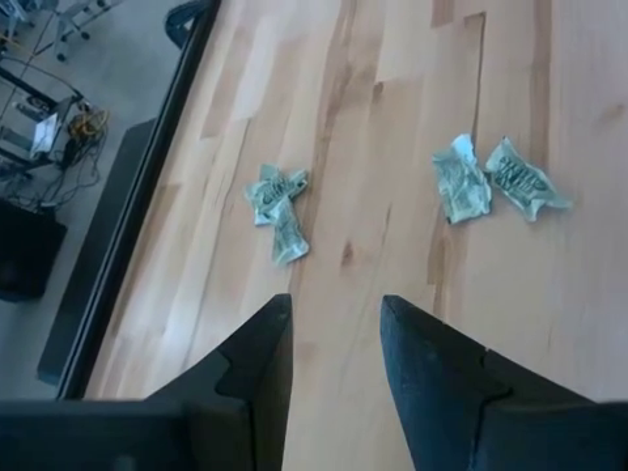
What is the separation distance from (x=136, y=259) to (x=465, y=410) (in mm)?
447

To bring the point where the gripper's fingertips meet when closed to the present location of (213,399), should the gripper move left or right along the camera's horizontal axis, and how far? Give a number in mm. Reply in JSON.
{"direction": "left", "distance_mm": 20}

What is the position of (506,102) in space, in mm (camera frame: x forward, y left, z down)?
(287, -129, -89)

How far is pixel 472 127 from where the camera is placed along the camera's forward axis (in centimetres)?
29.3

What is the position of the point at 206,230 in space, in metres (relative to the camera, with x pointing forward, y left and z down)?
(0.408, 0.105, -0.004)

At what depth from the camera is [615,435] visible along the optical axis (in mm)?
38

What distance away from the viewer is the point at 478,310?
24.5cm

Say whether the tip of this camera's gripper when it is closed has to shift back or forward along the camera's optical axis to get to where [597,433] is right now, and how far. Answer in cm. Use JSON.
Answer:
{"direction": "back", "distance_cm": 7.0}

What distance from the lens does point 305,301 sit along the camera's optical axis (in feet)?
1.028

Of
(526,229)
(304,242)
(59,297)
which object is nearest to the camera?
(526,229)

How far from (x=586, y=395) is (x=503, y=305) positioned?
57 mm

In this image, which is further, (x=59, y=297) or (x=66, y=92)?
(x=66, y=92)

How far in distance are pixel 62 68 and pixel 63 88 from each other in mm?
569

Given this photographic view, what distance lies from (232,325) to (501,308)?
20.3 centimetres

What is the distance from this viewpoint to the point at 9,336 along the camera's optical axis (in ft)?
7.547

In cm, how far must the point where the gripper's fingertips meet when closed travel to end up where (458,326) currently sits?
16.2

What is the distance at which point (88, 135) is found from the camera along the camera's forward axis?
9.056 ft

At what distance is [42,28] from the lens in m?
3.559

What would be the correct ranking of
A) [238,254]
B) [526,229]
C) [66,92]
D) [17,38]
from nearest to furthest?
[526,229], [238,254], [66,92], [17,38]

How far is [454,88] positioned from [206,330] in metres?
0.275

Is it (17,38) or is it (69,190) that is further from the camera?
(17,38)

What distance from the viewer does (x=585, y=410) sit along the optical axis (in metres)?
0.041

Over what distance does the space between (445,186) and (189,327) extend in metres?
0.243

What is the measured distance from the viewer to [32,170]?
2.953 metres

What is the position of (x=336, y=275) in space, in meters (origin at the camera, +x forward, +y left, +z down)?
(0.307, -0.016, 0.029)

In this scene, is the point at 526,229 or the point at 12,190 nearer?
the point at 526,229

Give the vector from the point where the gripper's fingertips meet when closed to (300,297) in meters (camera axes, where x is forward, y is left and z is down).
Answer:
(0.207, 0.017, 0.026)
